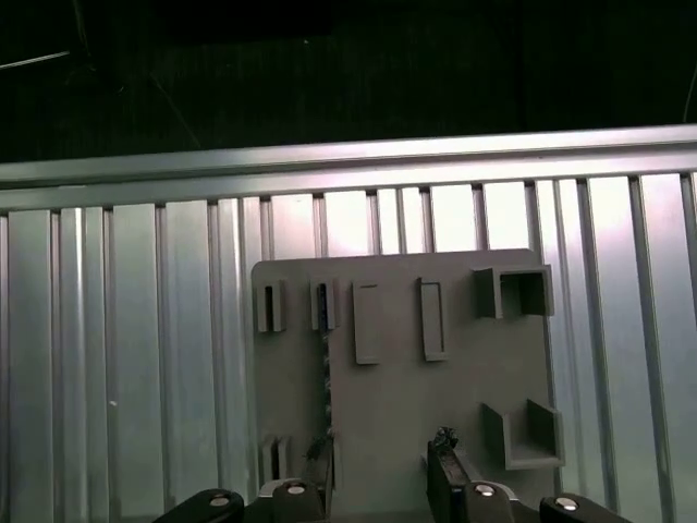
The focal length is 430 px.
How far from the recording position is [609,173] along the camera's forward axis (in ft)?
1.063

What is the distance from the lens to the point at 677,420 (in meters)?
0.313

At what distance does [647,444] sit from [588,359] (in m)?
0.074

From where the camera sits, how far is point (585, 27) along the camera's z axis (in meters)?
1.143

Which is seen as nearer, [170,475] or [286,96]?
[170,475]

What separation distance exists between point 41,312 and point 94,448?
106 mm

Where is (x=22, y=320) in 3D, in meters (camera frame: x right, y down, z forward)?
(-0.239, 0.040, 0.312)

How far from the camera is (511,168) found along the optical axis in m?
0.324

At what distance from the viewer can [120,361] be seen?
31.2cm

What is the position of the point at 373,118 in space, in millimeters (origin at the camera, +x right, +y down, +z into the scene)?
(64, -387, 1127)

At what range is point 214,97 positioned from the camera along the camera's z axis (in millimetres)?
1138

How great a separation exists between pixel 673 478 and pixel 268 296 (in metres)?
0.321

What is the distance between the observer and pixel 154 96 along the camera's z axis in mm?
1138

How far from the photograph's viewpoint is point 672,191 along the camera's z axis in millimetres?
323

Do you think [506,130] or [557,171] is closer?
[557,171]

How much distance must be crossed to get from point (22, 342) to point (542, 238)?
39.1cm

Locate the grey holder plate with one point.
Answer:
[414, 403]
